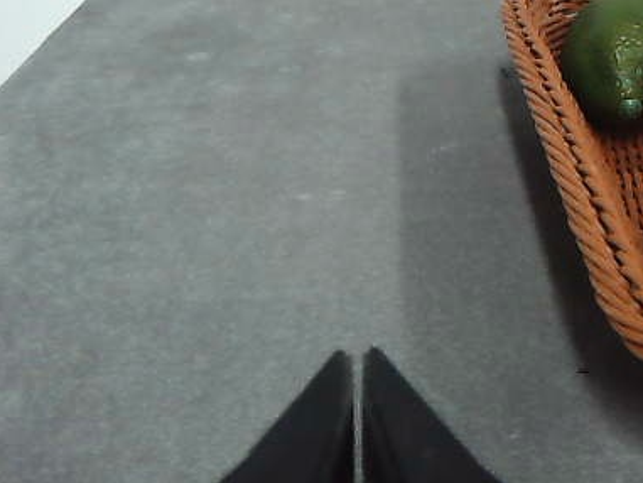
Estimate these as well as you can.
Question: How far away does the point at (426, 132) sit from the point where this was shot? Reply in plain English.
Answer: It's about 41.2 centimeters away.

Question: what is distance of the point at (39, 178) to the camera
Reply in plain English.
Answer: It's about 42.1 centimeters away.

Question: Estimate depth: the point at (557, 169). Reply in plain English.
Answer: Roughly 26.6 centimeters.

Question: Tell me the distance from the viewpoint to the point at (108, 431). Reply in plain English.
Answer: Approximately 27.3 centimeters.

Question: Estimate the distance between the camera and the point at (129, 262). Reply in plain English.
Answer: It's 35.0 centimeters away.

Question: camera to the point at (174, 325) distance pls
Reply in plain English.
Answer: Estimated at 31.2 centimeters.

Question: Find the depth of the point at (184, 341). Reply in plain English.
Answer: It's 30.3 centimeters away.

